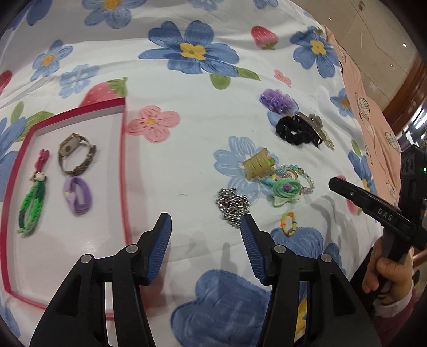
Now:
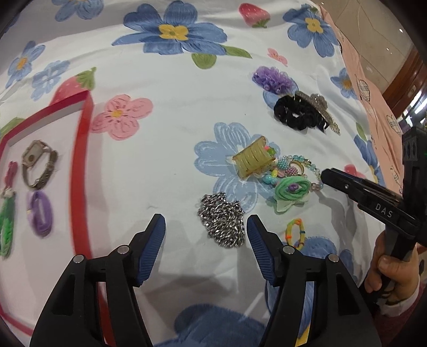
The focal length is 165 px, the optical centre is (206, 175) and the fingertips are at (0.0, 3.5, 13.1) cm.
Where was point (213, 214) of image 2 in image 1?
[227, 202]
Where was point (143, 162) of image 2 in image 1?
[174, 162]
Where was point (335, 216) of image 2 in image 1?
[323, 214]
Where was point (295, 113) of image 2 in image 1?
[293, 131]
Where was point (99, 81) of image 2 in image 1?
[131, 91]
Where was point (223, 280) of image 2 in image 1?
[234, 251]
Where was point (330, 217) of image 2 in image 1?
[318, 214]
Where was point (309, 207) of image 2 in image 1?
[300, 205]
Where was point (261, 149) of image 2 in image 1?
[264, 158]
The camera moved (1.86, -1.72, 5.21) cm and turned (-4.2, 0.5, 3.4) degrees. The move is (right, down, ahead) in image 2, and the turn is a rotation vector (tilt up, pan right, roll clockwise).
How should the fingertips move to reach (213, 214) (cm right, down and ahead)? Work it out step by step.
Match in image 1: (227, 202)
Lens distortion: small
With the camera's turn undone = (227, 202) rotated by (4.2, -0.5, -3.4) degrees = (227, 188)
Disparity in y = 188 - 214 = -26 px
Pixels from centre = 188 - 175 = 13 px
Depth = (focal length * move down - pixels from centre * move ahead) / disparity = (165 * (-1.72) - 13 * 5.21) / (-26) = (-283.8 - 67.73) / (-26) = -351.53 / (-26) = 13.5 cm
Right of the camera = (x - centre x) * depth / focal length = (213 - 206) * 13.5 / 165 = 0.6 cm
Down from the camera = (y - centre y) * depth / focal length = (214 - 175) * 13.5 / 165 = 3.2 cm
Offset = (right, down, depth) - fingertips = (0.6, 3.2, 13.5) - (0.0, 3.5, 13.1) = (0.6, -0.3, 0.4) cm
Between the fingers? yes
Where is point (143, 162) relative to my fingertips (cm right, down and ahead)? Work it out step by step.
Match in image 1: (174, 162)
Lens distortion: too large to triangulate
Estimated depth ~ 15.4 cm
Right of the camera ~ -6.2 cm
Down from the camera ~ -1.2 cm
Offset = (right, down, depth) - fingertips = (-6.2, -1.2, 15.4) - (0.0, 3.5, 13.1) = (-6.2, -4.7, 2.3) cm
Between the fingers? no
